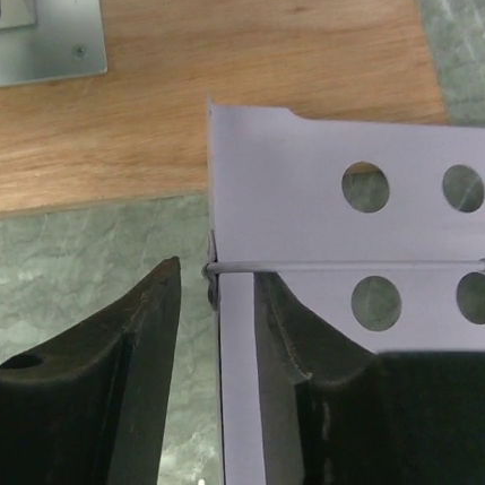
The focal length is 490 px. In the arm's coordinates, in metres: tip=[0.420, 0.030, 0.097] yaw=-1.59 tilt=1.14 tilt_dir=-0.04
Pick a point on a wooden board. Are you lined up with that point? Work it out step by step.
Wooden board: pixel (276, 24)
Where the gripper would land if lowered vertically: (215, 295)
Gap right in the picture ≈ 0.031 m
Gap up in the picture ≈ 0.144 m
Picture right, in the arm's axes = (cos(yaw), sin(yaw)) = (cos(-1.59), sin(-1.59)) = (-0.019, -1.000)
Picture up, in the arm's axes = (-sin(yaw), cos(yaw)) = (1.000, -0.019)
Move = gap right × picture right + gap up × picture up = 0.031 × (-0.019, -1.000) + 0.144 × (1.000, -0.019) = (0.143, -0.034) m
Goal = tip + move = (0.420, 0.030) + (0.143, -0.034) = (0.563, -0.004) m
Length of the move = √(0.143² + (-0.034)²) = 0.147 m
Lined up (within 0.02 m)? 0.147 ≥ 0.02, so no
